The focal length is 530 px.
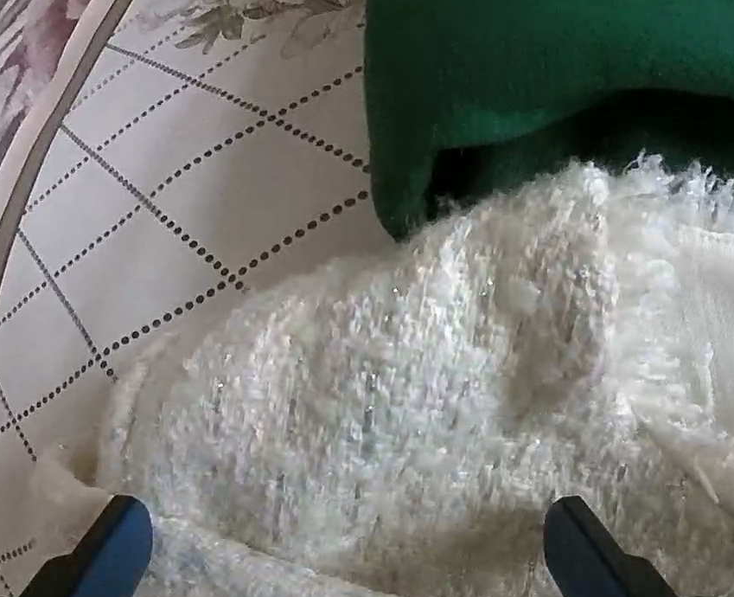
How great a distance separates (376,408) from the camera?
0.366ft

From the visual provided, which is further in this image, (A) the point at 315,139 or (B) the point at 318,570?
(A) the point at 315,139

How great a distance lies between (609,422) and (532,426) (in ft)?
0.057

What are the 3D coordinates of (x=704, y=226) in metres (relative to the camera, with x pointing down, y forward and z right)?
(-0.019, 0.111, 0.081)

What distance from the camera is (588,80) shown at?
10.2 cm

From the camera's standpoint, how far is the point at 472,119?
108mm

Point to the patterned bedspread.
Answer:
(186, 179)

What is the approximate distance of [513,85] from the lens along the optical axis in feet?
0.350

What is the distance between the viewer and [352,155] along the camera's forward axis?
18.4cm

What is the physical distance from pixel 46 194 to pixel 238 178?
132 mm

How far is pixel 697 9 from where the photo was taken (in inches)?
3.94

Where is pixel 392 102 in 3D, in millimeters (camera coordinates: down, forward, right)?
(-49, 128, 7)

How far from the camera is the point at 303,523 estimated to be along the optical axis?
0.369 ft

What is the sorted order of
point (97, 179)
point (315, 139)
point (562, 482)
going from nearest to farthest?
1. point (562, 482)
2. point (315, 139)
3. point (97, 179)

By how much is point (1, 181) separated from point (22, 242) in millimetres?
76

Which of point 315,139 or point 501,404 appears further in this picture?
point 315,139

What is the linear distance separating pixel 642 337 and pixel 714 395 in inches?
0.90

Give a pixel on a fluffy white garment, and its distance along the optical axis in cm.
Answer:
(411,388), 11.1 cm

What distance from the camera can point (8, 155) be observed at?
289 mm
